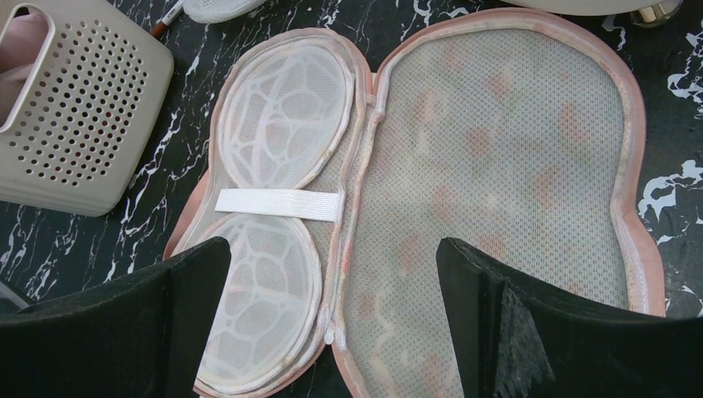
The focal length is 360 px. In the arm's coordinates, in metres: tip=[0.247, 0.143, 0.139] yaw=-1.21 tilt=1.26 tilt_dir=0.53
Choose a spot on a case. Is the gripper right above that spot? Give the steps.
Case: at (474, 145)
Where the gripper would land: (417, 278)
Offset right in the image ≈ 0.051 m
Offset up in the image ≈ 0.092 m
Image right, in the arm's axes = (cos(yaw), sin(yaw)) = (cos(-1.21), sin(-1.21)) = (0.353, -0.936)
Image up, in the arm's axes = (-sin(yaw), cos(yaw)) = (0.936, 0.353)
Move = offset right × image right + offset up × image up = 0.051 × (0.353, -0.936) + 0.092 × (0.936, 0.353) = (0.104, -0.015) m
Target = tip + move = (0.247, 0.143) + (0.104, -0.015) = (0.351, 0.128) m
Length of the move = √(0.104² + (-0.015)²) = 0.105 m
Lined up (within 0.02 m)? 0.105 ≥ 0.02, so no
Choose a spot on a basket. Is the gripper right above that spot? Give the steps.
Basket: at (76, 128)
Where the gripper would land: (417, 278)
Offset right in the image ≈ -0.321 m
Offset up in the image ≈ 0.162 m
Image right, in the arm's axes = (cos(yaw), sin(yaw)) = (cos(-1.21), sin(-1.21)) = (0.353, -0.936)
Image up, in the arm's axes = (-sin(yaw), cos(yaw)) = (0.936, 0.353)
Move = offset right × image right + offset up × image up = -0.321 × (0.353, -0.936) + 0.162 × (0.936, 0.353) = (0.038, 0.358) m
Target = tip + move = (0.247, 0.143) + (0.038, 0.358) = (0.285, 0.501) m
Length of the move = √(0.038² + 0.358²) = 0.360 m
Lined up (within 0.02 m)? 0.360 ≥ 0.02, so no
